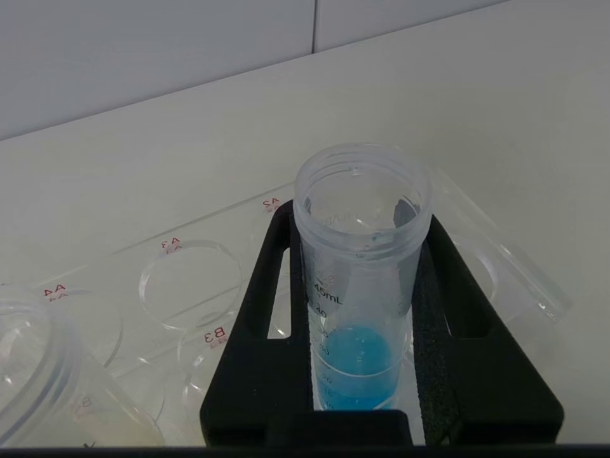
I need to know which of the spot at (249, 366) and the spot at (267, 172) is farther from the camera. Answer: My answer is the spot at (267, 172).
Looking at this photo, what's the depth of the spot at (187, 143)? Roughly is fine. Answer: About 270 mm from the camera.
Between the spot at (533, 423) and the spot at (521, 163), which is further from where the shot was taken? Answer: The spot at (521, 163) is more distant.
